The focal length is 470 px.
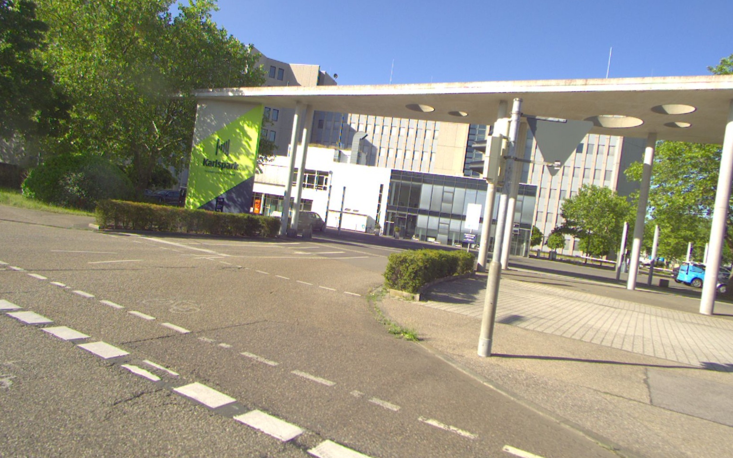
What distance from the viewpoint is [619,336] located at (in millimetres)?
9486

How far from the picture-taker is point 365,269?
17.0 m

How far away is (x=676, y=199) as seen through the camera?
28053mm

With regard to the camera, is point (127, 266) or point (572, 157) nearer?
point (572, 157)

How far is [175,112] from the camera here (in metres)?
37.0

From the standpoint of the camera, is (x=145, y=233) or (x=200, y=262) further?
(x=145, y=233)

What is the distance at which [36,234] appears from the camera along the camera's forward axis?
13563 millimetres

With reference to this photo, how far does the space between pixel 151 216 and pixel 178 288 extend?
11.9 meters

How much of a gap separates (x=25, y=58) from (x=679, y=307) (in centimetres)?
3323

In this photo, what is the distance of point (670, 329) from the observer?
488 inches

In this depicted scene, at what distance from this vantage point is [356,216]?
5762 centimetres

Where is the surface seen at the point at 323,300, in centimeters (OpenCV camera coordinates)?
(-85, 135, 919)

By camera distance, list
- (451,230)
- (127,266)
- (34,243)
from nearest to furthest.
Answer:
(127,266), (34,243), (451,230)

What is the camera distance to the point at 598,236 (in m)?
58.9

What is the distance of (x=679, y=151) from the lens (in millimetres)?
28823

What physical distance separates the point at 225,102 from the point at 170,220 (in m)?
13.5

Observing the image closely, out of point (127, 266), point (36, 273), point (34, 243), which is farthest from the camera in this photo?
point (34, 243)

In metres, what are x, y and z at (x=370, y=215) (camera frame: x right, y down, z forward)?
(0.53, -1.65, 57.89)

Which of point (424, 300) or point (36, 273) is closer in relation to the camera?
point (36, 273)

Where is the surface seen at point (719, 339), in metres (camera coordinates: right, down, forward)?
(8.79, 2.64, 11.89)

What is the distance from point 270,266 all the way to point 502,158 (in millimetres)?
8880

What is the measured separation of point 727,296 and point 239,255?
99.7ft

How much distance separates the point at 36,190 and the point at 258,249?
533 inches
